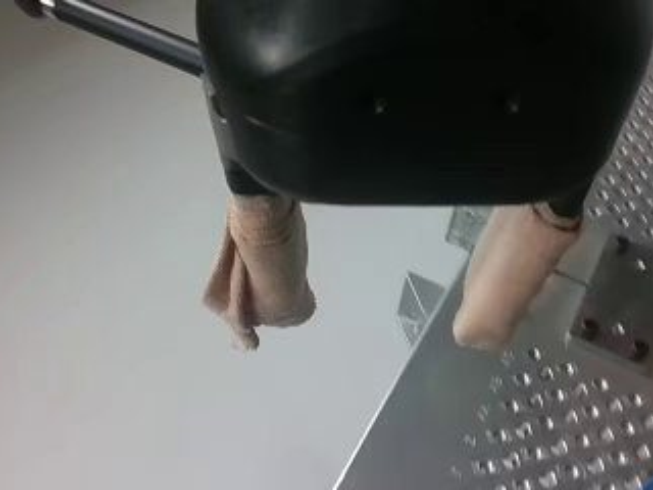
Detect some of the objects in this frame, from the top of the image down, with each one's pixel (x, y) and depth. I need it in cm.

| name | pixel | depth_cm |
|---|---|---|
| metal bracket | [466, 225] | 48.6 |
| metal bracket | [419, 297] | 41.0 |

